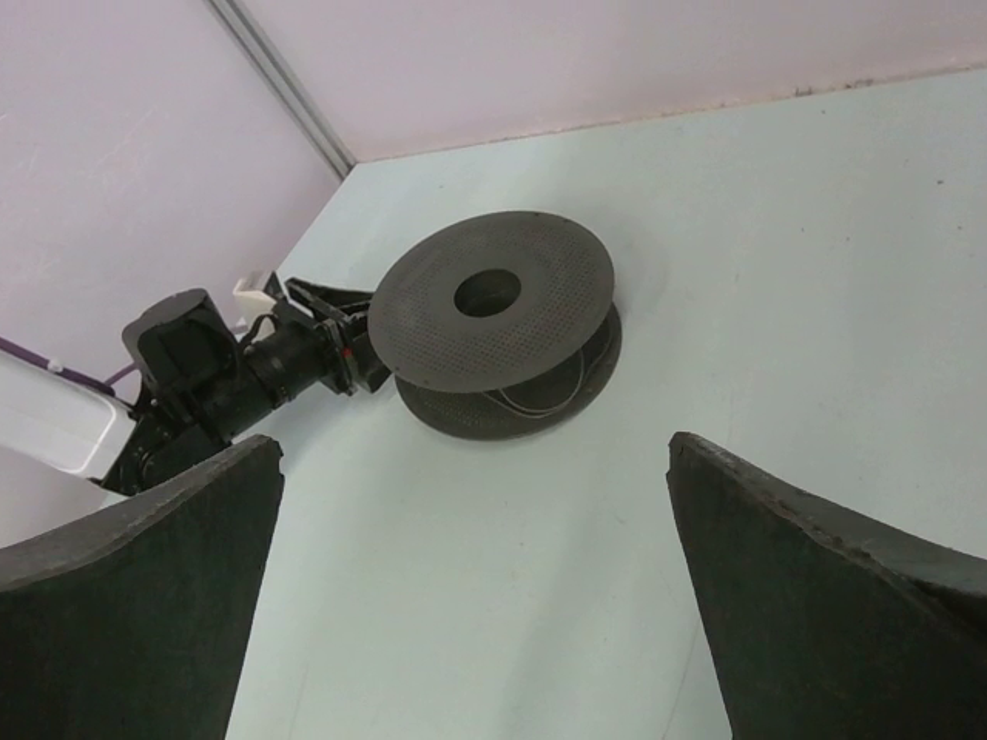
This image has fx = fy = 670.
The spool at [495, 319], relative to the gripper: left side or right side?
right
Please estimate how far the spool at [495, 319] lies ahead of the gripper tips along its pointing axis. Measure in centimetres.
28.4
